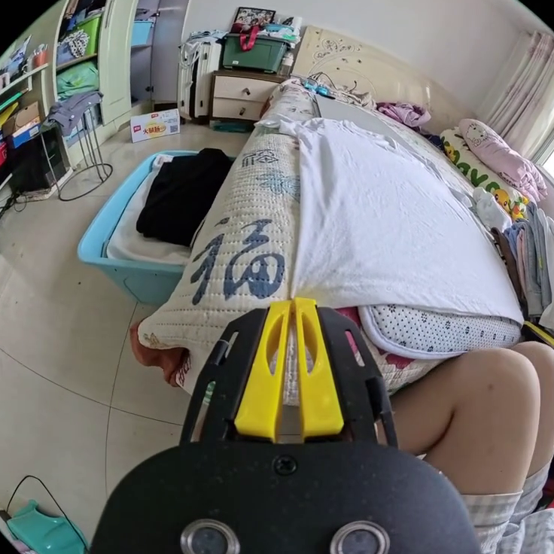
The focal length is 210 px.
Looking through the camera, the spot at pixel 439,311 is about 0.199 m away.
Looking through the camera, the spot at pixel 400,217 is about 0.275 m away.
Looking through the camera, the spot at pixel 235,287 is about 0.182 m away.
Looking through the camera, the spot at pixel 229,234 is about 0.219 m away.
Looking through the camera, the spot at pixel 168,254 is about 0.490 m away.
